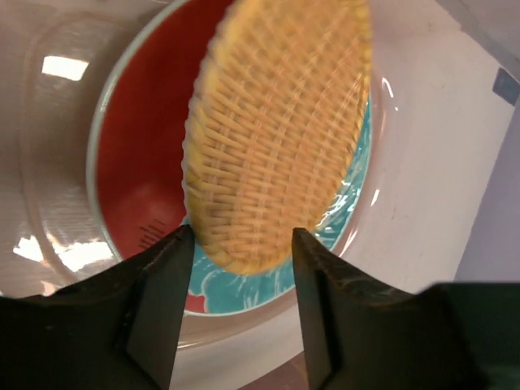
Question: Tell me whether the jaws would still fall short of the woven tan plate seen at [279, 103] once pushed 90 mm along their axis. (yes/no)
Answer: No

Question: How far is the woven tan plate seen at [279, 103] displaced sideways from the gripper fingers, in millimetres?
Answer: Right by 18 mm

